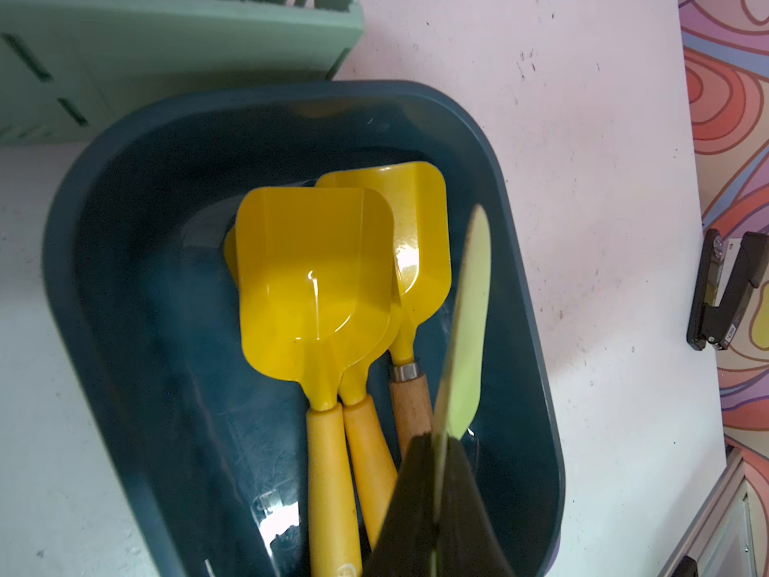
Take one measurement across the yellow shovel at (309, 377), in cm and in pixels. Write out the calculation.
True span ~ 15.8 cm
Endpoints: (309, 188), (309, 541)
Apparent span = 541 - 188 = 353 px
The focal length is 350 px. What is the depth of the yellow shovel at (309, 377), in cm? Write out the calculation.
Depth = focal length * true span / apparent span = 350 * 15.8 / 353 = 15.7 cm
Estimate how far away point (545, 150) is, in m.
0.292
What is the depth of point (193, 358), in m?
0.153
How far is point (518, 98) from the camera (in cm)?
27.5
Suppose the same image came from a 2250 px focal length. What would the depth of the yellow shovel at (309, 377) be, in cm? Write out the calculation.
Depth = focal length * true span / apparent span = 2250 * 15.8 / 353 = 100.7 cm
